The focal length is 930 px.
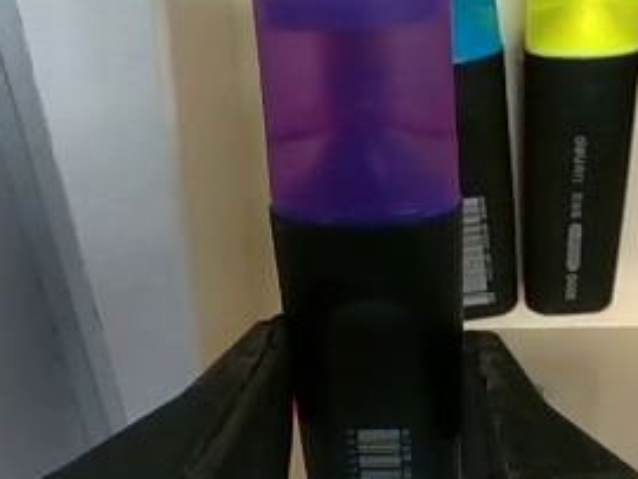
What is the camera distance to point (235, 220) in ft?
0.710

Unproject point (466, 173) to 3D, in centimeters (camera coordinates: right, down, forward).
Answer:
(3.6, -1.6, 22.2)

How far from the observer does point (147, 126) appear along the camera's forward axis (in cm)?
24.2

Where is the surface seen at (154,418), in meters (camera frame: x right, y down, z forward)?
(-0.018, 0.020, 0.105)

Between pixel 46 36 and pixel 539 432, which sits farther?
pixel 46 36

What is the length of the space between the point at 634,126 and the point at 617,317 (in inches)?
2.40

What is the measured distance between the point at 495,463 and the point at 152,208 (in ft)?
0.578

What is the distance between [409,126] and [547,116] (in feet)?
0.340

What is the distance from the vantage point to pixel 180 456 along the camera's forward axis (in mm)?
93

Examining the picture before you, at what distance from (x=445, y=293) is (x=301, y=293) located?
0.068ft

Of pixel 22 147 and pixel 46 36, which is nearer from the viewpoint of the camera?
pixel 46 36

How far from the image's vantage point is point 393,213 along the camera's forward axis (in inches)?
4.90

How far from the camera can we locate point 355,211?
0.125m

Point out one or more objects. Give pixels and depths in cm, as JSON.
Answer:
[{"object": "wooden tray", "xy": [176, 24], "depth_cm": 16.5}]

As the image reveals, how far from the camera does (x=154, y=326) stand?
270 mm

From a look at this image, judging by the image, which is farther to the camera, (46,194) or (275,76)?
(46,194)

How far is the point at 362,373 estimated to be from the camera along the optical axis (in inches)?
5.34

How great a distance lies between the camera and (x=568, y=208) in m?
0.226
